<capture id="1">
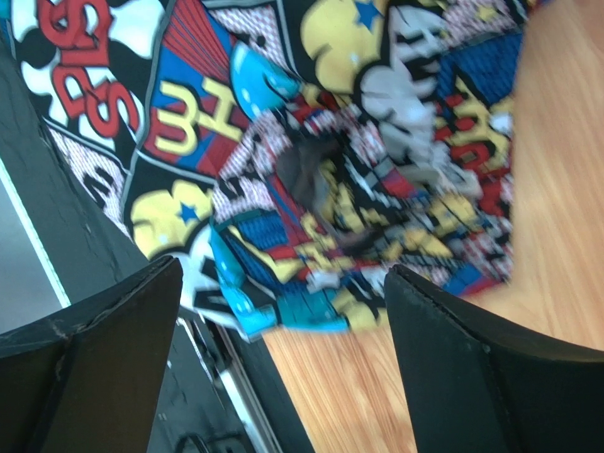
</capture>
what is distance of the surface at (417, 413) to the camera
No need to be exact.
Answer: 0.11 metres.
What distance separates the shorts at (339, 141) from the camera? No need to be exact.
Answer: 0.23 metres.
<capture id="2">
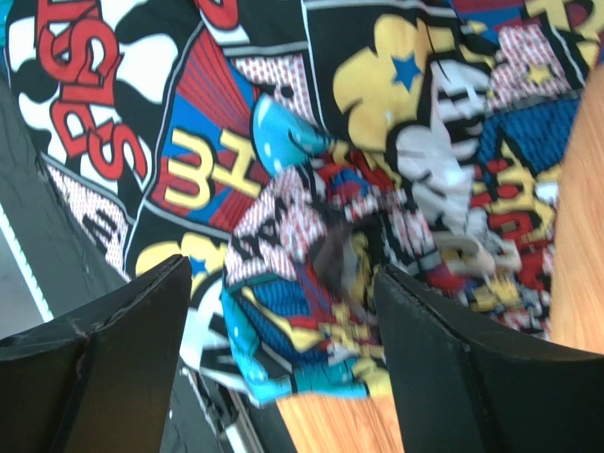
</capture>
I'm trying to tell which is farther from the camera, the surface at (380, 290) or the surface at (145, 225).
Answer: The surface at (145, 225).
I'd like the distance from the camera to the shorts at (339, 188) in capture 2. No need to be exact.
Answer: 0.20 metres.
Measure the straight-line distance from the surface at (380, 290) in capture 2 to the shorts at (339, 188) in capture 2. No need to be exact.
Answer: 0.07 metres.
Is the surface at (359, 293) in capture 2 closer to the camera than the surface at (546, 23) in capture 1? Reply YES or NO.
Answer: YES.
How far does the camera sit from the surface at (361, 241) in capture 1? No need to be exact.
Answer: 0.23 metres.
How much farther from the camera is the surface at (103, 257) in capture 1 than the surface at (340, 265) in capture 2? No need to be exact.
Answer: 0.14 metres.
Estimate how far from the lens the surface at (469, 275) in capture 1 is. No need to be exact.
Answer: 0.24 metres.
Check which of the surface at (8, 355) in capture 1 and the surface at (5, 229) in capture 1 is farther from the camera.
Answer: The surface at (5, 229) in capture 1.
